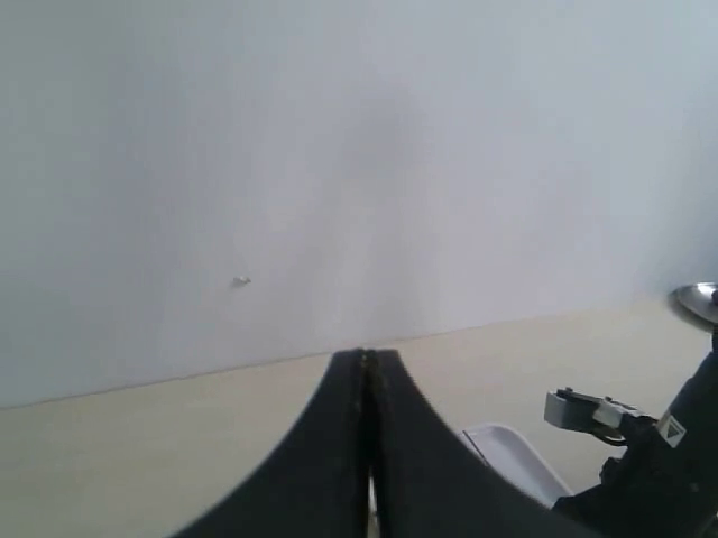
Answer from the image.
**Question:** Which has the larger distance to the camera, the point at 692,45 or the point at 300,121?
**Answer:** The point at 692,45

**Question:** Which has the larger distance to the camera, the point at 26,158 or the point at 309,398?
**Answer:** The point at 309,398

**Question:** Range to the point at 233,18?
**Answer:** 54.9 cm

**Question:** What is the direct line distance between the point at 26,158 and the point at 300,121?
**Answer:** 27.3 cm

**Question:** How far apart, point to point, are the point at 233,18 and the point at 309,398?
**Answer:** 43.2 cm

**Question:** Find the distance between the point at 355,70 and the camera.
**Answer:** 61.5 cm

